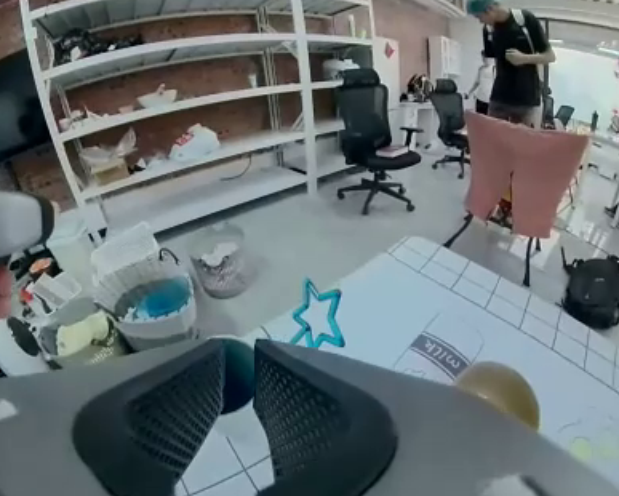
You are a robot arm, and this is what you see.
depth of the spot at (264, 284)
I need it in metres.
I'd say 1.35 metres.

How far is the spot at (410, 317) from where the picture was taken? I need it in metres.
I'd estimate 0.40 metres.

Find the depth of the spot at (298, 148). I need it in metres.
I'd say 2.68 metres.

what's the gap in depth from the spot at (107, 264) to the spot at (370, 205)
I need it in metres.
Approximately 1.26 metres.

